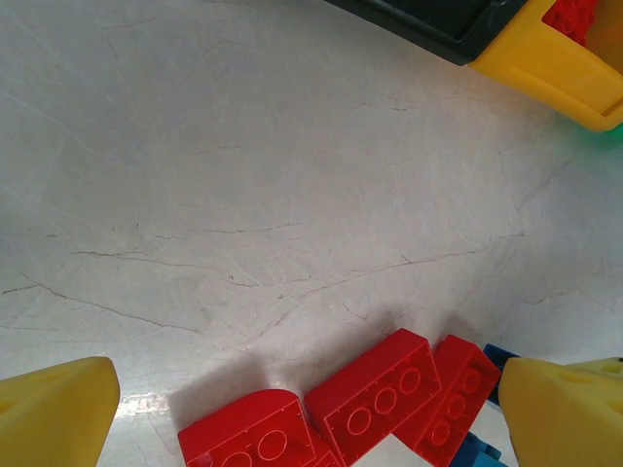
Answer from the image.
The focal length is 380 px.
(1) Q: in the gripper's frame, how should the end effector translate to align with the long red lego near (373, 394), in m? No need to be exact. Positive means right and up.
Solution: +0.03, -0.07
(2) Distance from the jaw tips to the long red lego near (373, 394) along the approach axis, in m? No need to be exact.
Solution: 0.06
